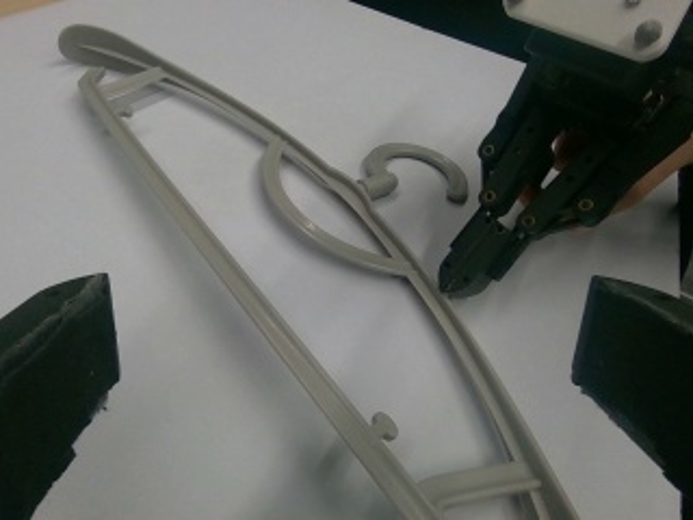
Measured from the camera, point (x=399, y=165) is 316 mm away.
Measured from the camera, point (x=141, y=330) is 190 mm away.
Measured from the camera, point (x=629, y=193) is 218 mm away.
Measured from the camera, point (x=687, y=204) is 357 mm away.
